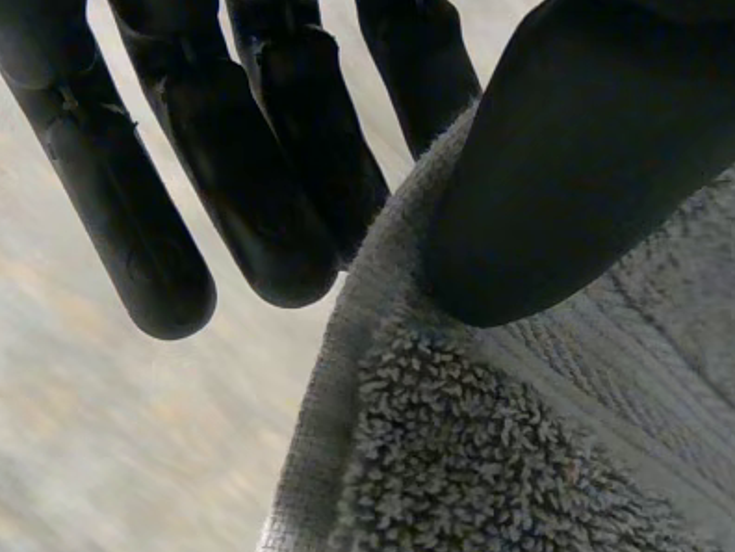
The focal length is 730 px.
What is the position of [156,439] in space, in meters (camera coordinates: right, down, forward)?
(-0.195, 0.152, 0.670)

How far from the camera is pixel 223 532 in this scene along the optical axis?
2.217ft

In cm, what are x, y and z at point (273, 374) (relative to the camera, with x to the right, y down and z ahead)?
(-8.9, 9.4, 69.4)

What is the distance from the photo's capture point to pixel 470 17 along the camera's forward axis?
0.752 m

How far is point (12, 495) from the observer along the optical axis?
64.3 cm

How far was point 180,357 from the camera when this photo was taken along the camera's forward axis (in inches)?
26.72

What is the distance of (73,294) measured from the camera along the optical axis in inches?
26.15

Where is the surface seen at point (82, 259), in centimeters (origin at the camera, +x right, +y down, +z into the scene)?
(-25.9, -1.5, 66.7)

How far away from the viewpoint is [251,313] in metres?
0.694

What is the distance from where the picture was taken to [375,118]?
2.395 feet

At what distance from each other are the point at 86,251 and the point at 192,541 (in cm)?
28.5

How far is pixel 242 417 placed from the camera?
686 millimetres

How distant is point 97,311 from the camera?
2.189ft
